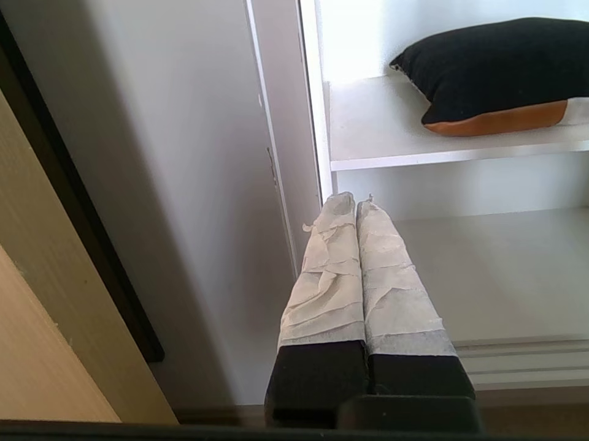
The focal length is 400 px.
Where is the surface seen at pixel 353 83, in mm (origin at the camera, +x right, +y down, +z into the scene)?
(133, -302, 875)

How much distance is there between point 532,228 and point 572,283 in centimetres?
18.4

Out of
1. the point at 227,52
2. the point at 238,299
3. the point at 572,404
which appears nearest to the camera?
the point at 227,52

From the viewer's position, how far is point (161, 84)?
37.6cm

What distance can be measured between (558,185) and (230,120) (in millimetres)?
978

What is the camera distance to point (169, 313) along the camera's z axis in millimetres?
579

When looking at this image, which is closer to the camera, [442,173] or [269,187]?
[269,187]

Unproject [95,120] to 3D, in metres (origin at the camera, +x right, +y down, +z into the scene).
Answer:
(-0.196, -0.100, 0.405)

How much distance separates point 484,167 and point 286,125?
0.77 m

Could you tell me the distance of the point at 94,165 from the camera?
17.21 inches

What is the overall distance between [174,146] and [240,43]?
12.7cm

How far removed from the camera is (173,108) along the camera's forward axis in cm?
39.0

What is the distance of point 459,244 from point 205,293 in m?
0.75

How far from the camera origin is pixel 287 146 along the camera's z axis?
0.41m

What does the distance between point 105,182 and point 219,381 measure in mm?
407

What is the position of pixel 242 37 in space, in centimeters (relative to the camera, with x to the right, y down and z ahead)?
(-4.4, -15.8, 34.6)

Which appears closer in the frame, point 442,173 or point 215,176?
point 215,176

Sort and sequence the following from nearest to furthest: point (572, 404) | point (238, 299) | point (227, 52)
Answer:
point (227, 52) → point (238, 299) → point (572, 404)

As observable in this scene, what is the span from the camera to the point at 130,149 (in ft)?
1.38

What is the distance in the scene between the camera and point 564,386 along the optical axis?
78.7cm

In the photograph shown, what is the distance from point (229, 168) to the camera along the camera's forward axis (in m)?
0.42

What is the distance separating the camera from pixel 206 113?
0.39m

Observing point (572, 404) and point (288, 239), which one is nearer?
point (288, 239)
